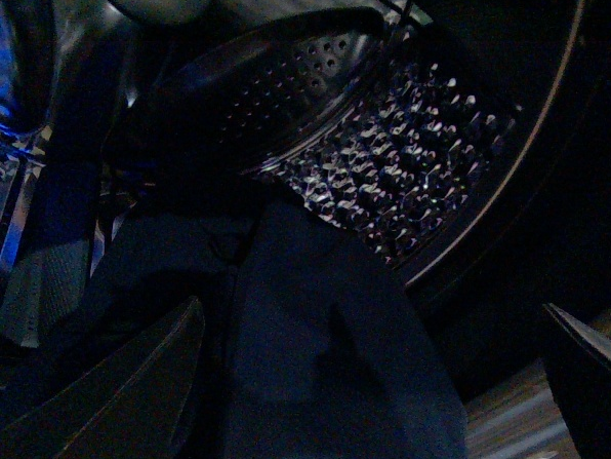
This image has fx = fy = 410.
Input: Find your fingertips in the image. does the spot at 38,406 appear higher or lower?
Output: Lower
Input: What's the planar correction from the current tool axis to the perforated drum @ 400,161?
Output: Right: 70 mm; down: 84 mm
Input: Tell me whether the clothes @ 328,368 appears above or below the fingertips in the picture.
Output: Below
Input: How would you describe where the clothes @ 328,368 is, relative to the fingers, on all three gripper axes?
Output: Left: 10 mm; down: 92 mm; forward: 66 mm
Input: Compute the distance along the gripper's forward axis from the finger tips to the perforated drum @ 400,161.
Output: 352 mm
